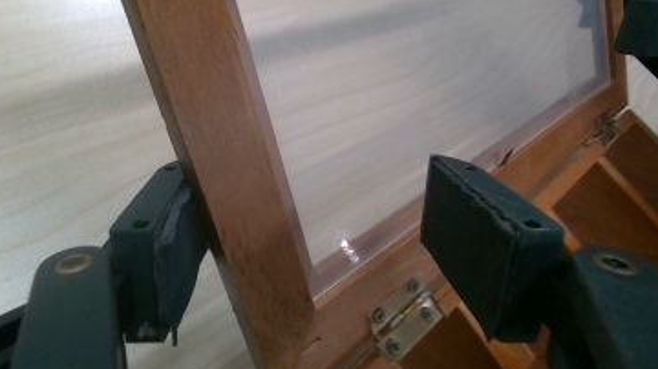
will need to grip the small metal hinge @ (406, 315), how wide is it
Give it in cm. No need to be exact. Something like 1 centimetre.
